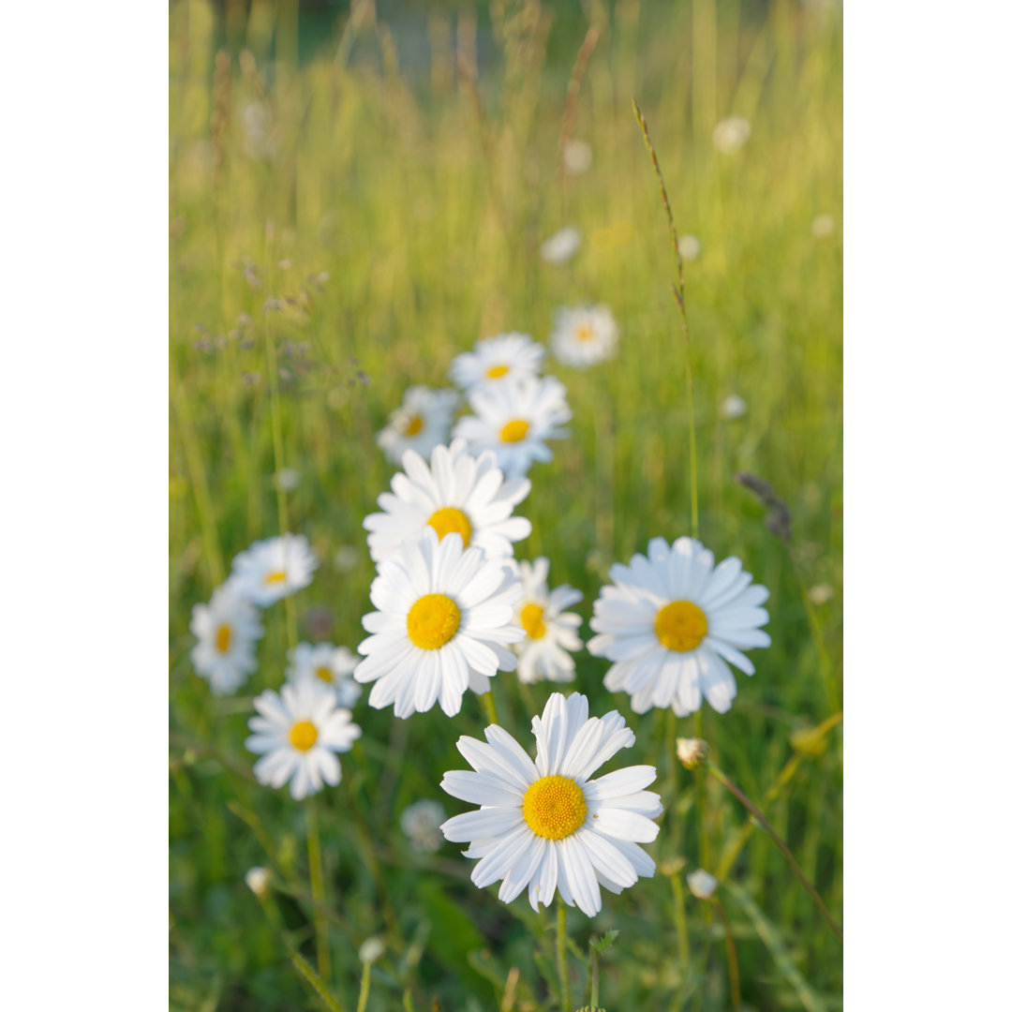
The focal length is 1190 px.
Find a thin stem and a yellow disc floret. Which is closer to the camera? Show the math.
Thin stem: pixel (780, 846), depth ≈ 30.7 cm
Yellow disc floret: pixel (555, 807), depth ≈ 26.4 cm
Compare the depths: 26.4 < 30.7
Closer: yellow disc floret
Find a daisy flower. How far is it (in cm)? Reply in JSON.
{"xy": [555, 810], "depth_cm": 26.3}
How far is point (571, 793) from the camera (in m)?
0.27
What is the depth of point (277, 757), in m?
0.40
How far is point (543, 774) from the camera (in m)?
0.27
